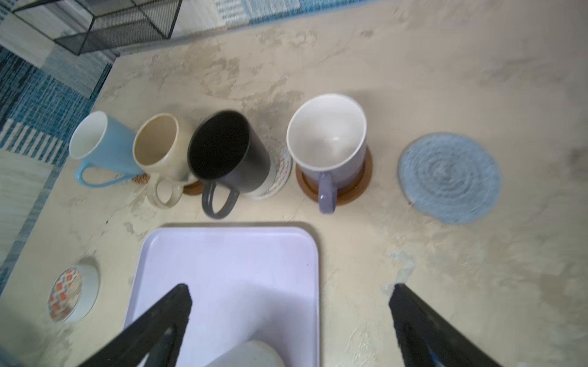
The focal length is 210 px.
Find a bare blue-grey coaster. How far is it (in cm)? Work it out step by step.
Pixel: (450, 178)
Edges: (430, 215), (468, 137)
Span in the image = √((468 − 430)² + (215 − 137)²) = 87 px
Real span ≈ 10.9 cm
Depth = focal length × real span ÷ span in the image = 210 × 10.9 ÷ 87 = 26.3 cm
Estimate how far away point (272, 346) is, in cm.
26.3
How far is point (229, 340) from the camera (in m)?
0.280
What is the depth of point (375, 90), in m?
0.330
